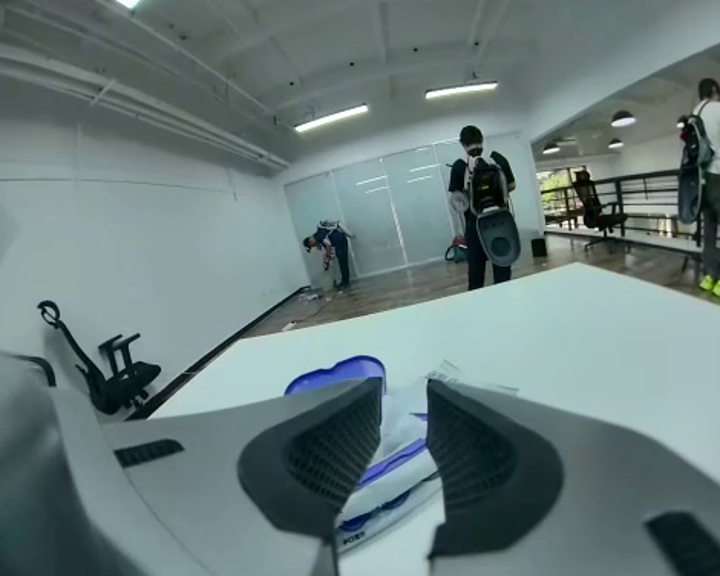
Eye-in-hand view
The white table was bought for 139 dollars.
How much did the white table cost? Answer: The white table cost 139 dollars.
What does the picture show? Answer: A gripper reaches toward a clear plastic package and a blue item on a white table, with three people and some office chairs in the room beyond.
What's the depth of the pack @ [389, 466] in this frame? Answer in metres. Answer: roughly 0.14 m
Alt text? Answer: A gripper's view over a white table in a bright room where people wear backpack-like gear.
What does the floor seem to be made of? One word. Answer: Wood
